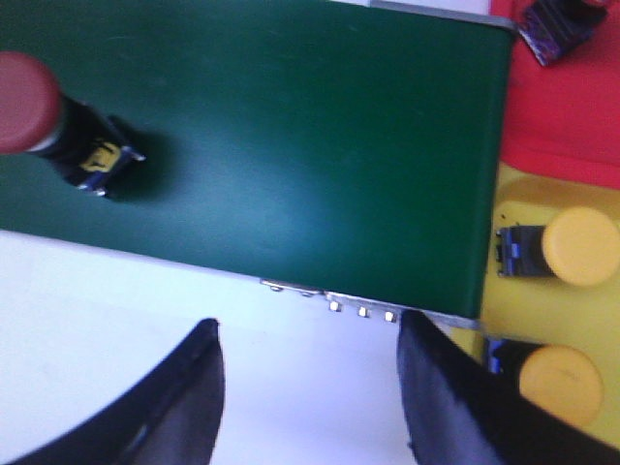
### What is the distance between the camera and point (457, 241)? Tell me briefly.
It's about 23.9cm away.

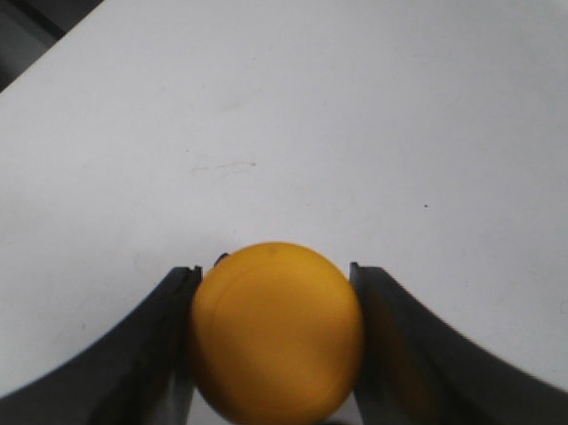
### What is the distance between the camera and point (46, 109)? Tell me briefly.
It's about 17.9cm away.

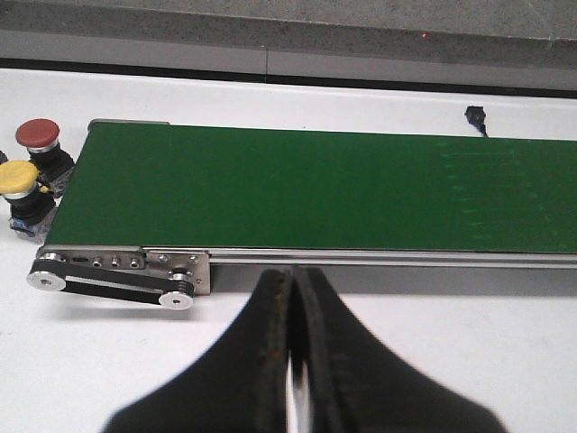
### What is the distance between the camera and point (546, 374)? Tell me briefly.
It's about 38.4cm away.

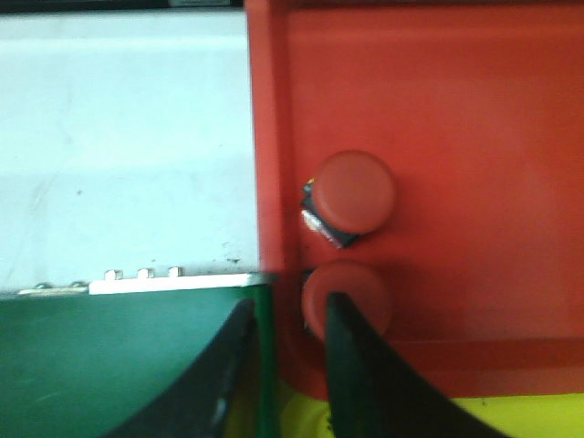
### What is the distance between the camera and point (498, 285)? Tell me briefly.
It's about 26.4cm away.

